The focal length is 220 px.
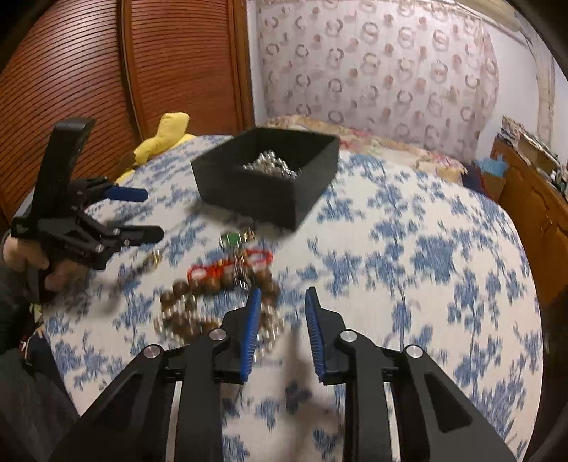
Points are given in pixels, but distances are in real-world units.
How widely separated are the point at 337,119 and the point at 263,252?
211.8 cm

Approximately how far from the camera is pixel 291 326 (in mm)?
143

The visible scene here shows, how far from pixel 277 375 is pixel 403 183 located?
28.1cm

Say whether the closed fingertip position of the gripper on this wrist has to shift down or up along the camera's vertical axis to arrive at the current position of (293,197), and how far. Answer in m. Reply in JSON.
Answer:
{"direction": "up", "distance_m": 0.072}

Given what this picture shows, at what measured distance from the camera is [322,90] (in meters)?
1.719

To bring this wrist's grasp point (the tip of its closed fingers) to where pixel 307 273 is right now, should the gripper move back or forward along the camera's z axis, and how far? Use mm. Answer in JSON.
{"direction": "forward", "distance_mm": 45}

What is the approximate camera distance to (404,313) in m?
0.139

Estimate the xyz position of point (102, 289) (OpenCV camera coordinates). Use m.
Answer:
(-0.187, 0.052, 0.165)

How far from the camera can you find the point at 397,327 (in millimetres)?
133

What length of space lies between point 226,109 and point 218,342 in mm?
1387

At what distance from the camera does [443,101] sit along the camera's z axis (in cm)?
122.3

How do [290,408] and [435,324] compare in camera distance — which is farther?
[435,324]

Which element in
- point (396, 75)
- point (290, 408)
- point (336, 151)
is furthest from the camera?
point (396, 75)

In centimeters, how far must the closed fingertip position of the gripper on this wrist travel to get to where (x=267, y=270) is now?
4.1

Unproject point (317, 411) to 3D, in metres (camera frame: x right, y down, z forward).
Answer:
(0.020, 0.102, 0.099)

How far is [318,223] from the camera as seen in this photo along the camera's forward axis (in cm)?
21.5

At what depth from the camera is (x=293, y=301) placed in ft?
0.512

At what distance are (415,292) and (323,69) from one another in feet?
7.106

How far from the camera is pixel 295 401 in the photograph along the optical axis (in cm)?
10.5

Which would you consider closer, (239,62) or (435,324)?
(435,324)

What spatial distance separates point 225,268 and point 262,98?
2421mm

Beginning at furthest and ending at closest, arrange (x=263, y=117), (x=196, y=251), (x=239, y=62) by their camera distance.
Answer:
(x=263, y=117), (x=239, y=62), (x=196, y=251)

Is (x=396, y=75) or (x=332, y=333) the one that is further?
(x=396, y=75)

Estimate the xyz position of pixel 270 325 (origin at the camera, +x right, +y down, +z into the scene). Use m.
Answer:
(-0.008, 0.056, 0.137)

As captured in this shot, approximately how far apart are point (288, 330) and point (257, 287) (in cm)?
3.9

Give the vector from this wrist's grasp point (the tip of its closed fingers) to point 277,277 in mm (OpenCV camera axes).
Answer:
(-6, -7, 44)

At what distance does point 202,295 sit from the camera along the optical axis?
0.536 feet
